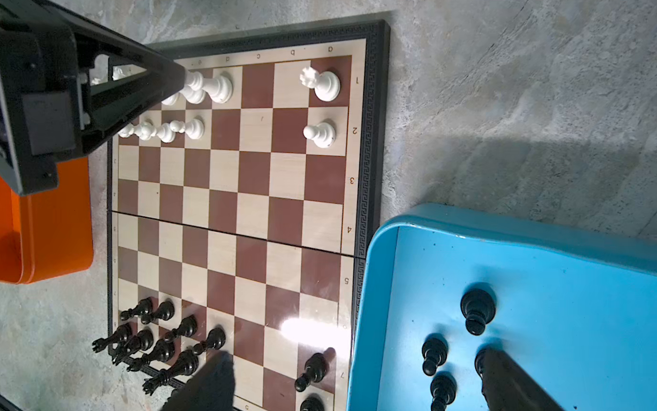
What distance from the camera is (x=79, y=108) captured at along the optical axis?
0.152m

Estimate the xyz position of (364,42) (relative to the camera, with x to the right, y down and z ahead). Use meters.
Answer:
(0.024, -0.099, 0.203)

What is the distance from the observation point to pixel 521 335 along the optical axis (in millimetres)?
182

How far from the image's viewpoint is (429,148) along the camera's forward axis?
0.201 meters

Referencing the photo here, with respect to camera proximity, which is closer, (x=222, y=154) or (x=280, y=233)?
(x=280, y=233)

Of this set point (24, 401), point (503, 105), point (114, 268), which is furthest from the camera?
point (24, 401)

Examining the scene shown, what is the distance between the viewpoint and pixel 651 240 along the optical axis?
0.494ft

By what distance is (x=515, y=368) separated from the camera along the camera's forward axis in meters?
0.082

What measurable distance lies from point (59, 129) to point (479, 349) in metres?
0.240

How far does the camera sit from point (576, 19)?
156 mm

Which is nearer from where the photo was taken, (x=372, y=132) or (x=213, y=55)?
(x=372, y=132)

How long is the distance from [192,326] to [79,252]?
192mm

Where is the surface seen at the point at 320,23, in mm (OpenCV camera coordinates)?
(-5, -126, 232)

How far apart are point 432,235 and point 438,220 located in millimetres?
55

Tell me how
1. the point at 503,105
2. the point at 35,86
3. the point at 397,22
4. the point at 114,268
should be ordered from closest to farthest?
1. the point at 35,86
2. the point at 503,105
3. the point at 397,22
4. the point at 114,268

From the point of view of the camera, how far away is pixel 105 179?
14.99 inches

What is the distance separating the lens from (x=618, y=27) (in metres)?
0.148

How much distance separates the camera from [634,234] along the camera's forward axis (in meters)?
0.154

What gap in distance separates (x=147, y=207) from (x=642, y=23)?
380mm

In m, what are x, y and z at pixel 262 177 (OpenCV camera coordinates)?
(-0.048, -0.021, 0.250)

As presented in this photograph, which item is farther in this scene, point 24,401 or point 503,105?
point 24,401

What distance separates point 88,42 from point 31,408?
1.848 feet

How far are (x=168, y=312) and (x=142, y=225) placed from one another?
8.1 centimetres
